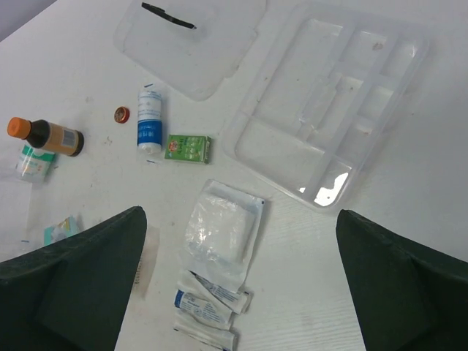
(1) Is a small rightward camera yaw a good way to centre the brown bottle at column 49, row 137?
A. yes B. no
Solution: B.
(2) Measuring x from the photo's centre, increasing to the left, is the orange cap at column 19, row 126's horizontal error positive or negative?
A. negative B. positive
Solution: B.
